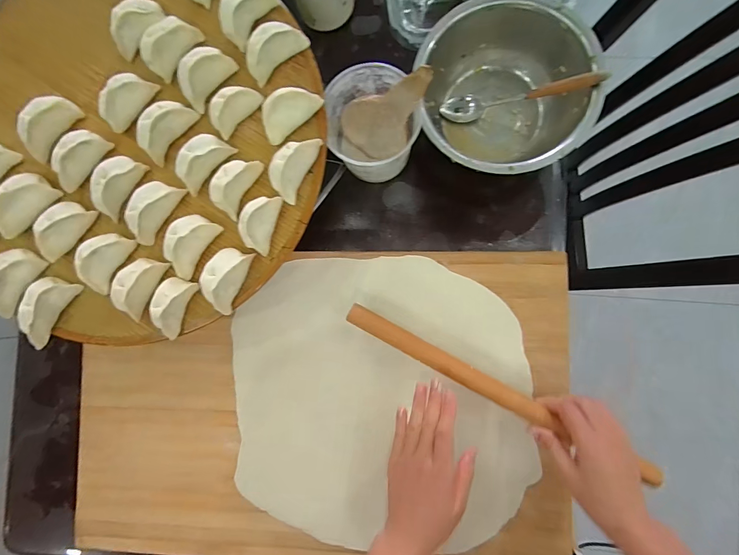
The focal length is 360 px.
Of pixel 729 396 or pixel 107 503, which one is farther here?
pixel 729 396

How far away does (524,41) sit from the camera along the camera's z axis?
1.506 feet

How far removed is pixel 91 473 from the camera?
516 millimetres

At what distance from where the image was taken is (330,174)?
50.9cm

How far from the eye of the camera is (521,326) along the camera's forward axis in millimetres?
474

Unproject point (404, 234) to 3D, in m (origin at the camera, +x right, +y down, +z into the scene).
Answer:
(0.048, -0.059, 0.507)

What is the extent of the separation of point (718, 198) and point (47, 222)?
763mm

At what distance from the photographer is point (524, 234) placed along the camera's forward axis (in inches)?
19.21

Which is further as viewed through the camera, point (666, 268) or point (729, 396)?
point (729, 396)

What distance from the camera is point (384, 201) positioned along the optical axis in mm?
509

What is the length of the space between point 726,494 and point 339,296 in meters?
1.641

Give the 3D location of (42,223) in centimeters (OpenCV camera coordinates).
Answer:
(-34.7, -5.7, 38.6)

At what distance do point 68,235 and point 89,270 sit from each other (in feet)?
0.170

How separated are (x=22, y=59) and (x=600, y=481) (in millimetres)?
791

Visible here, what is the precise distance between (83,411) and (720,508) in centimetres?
187.4

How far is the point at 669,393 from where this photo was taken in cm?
135.2

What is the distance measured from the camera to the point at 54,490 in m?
0.543

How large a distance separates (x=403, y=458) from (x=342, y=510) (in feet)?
0.487

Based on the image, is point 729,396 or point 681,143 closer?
point 681,143

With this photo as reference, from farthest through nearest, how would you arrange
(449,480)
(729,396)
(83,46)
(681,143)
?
1. (729,396)
2. (681,143)
3. (83,46)
4. (449,480)

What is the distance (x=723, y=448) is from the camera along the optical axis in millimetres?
1248

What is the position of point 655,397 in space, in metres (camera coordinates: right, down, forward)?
(1.083, 0.454, 1.380)

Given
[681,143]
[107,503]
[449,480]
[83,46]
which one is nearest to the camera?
[449,480]
